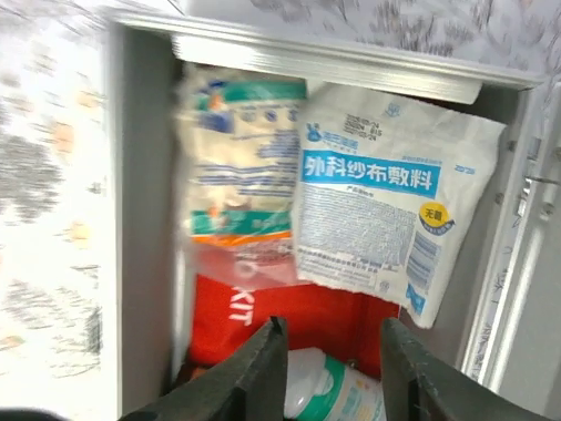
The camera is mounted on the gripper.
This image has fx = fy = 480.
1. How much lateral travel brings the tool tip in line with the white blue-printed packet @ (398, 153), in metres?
That's 0.029m to the right.
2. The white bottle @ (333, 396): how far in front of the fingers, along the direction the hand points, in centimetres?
Approx. 4.4cm.
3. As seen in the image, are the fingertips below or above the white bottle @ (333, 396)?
The fingertips appear above the white bottle @ (333, 396) in the image.
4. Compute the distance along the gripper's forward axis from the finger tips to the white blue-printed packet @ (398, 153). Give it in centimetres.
Looks like 9.8cm.
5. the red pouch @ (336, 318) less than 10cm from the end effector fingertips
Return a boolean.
False
